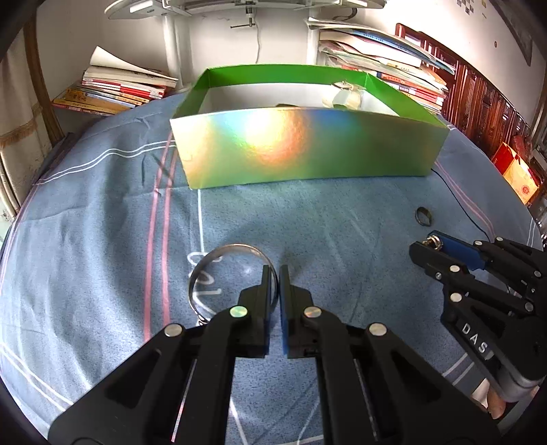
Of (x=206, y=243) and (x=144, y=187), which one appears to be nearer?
(x=206, y=243)

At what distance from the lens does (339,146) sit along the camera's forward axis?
0.549 ft

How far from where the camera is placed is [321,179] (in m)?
0.198

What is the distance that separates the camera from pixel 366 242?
0.155 m

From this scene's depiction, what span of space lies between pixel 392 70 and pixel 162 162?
1.488 feet

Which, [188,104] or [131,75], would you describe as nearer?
[188,104]

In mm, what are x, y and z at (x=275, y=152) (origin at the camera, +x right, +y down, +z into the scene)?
(2, -53, 166)

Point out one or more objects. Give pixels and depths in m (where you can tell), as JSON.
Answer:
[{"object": "blue-clothed desk", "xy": [102, 223], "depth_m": 0.155}, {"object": "silver bangle", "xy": [236, 245]}]

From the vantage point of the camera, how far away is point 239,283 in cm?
13.4

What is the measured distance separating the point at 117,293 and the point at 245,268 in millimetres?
102

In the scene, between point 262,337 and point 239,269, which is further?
point 239,269

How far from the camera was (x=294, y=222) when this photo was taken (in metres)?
0.166

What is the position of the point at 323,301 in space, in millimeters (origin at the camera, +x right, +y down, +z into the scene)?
(33, 54, 126)

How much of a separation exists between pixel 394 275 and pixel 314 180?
0.112 meters

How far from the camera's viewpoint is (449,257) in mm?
97

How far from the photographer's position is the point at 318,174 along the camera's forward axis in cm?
19.2

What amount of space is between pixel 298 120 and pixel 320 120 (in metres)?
0.018

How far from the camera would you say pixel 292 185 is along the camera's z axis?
0.191m
